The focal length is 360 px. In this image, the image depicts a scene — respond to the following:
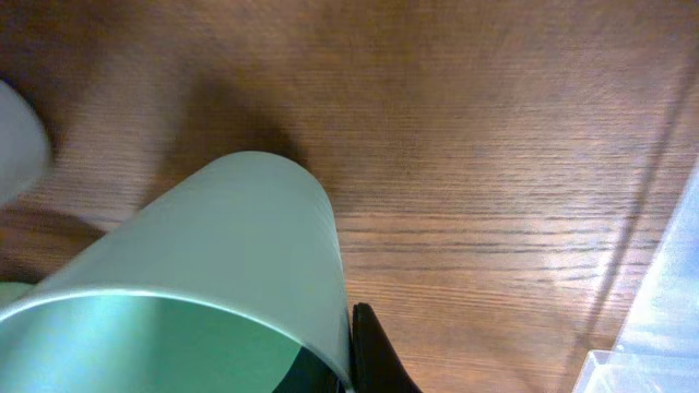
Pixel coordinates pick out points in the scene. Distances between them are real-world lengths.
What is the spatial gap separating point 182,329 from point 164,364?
1.2 cm

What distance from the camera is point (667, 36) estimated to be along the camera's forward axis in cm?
11.2

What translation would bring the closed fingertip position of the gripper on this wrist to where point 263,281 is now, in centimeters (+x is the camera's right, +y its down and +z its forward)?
(-1.5, -1.8, -2.9)

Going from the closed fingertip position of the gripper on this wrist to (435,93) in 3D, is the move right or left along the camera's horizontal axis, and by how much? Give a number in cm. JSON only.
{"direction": "right", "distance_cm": 3.2}

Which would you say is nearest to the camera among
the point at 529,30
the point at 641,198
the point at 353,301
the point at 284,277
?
the point at 284,277

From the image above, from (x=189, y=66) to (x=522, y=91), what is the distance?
125 millimetres

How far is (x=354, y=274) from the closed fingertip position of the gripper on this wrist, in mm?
79

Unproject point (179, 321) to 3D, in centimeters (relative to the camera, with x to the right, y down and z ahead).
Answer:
(-5.7, 4.1, 11.8)

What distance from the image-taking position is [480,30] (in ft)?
0.387

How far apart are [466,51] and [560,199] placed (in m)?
0.071

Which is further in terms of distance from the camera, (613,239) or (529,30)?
(613,239)

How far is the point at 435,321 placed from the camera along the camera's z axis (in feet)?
0.597

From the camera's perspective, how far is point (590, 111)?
125 mm

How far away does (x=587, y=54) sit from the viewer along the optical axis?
11.7 centimetres

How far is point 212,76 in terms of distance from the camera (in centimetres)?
13.7

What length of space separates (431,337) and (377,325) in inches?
4.86

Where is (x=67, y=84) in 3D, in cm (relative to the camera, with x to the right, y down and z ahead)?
(-11.9, -4.7, 14.7)

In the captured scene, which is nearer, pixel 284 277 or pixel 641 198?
pixel 284 277

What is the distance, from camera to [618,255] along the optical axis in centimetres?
15.0

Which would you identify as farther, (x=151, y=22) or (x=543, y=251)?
(x=543, y=251)

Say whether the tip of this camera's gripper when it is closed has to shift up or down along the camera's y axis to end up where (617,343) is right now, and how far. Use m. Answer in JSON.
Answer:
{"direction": "down", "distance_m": 0.038}

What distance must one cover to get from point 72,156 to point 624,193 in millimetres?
239

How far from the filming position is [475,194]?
14.6 cm

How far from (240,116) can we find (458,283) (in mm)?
123

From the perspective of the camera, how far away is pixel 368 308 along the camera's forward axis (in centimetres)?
8.8

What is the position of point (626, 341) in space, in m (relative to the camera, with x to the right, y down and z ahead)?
(0.134, 0.070, 0.171)

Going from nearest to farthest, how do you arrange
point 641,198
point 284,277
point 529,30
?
point 284,277 → point 529,30 → point 641,198
